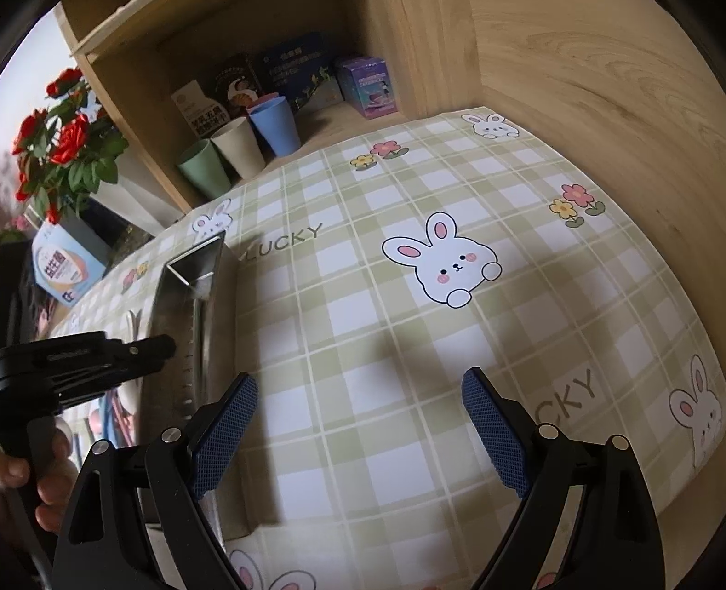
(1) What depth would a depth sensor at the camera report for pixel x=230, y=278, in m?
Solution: 0.258
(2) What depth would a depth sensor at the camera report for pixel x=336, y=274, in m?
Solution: 0.245
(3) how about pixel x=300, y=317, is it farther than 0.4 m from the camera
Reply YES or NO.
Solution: NO
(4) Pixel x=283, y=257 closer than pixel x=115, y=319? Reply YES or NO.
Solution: YES
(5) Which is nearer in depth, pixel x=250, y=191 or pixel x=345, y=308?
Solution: pixel x=345, y=308
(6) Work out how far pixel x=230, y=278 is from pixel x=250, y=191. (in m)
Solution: 0.188
